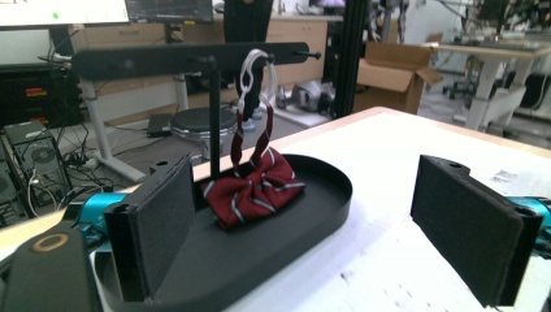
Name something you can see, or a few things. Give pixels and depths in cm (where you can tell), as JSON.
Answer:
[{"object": "dark red striped bow tie", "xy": [256, 186]}, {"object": "black oval tray", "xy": [312, 215], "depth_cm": 34.9}, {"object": "black T-shaped stand", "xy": [196, 59], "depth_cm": 26.1}]

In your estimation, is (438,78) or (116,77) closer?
(116,77)

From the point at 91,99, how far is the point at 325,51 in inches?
111.20

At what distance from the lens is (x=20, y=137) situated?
1280 mm

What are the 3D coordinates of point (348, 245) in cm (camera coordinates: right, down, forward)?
(8.0, 9.7, 30.6)

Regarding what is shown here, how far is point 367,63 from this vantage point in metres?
2.199

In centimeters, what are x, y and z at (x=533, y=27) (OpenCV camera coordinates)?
(190.5, -94.7, 207.8)

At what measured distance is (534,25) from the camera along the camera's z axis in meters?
2.072

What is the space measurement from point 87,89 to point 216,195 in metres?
1.505

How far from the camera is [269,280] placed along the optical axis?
0.868 feet

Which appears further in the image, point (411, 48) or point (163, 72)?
point (411, 48)

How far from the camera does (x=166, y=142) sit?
208.4 centimetres

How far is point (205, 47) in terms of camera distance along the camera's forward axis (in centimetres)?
26.4

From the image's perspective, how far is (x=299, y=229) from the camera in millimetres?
324

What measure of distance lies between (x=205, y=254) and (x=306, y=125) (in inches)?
85.01

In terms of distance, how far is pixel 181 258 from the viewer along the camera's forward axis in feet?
0.936

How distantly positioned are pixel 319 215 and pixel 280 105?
8.181 ft
